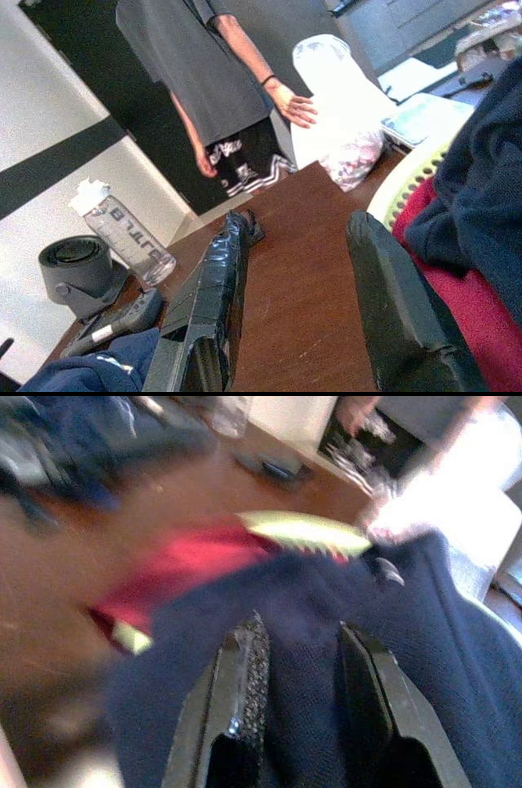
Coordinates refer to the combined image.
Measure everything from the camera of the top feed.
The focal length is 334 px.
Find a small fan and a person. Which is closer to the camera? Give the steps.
Small fan: pixel (78, 269), depth ≈ 66.8 cm
Person: pixel (203, 73), depth ≈ 108.6 cm
Depths: 66.8 < 108.6
Closer to the camera: small fan
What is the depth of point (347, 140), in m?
0.535
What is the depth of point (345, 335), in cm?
31.0
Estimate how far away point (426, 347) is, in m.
0.060
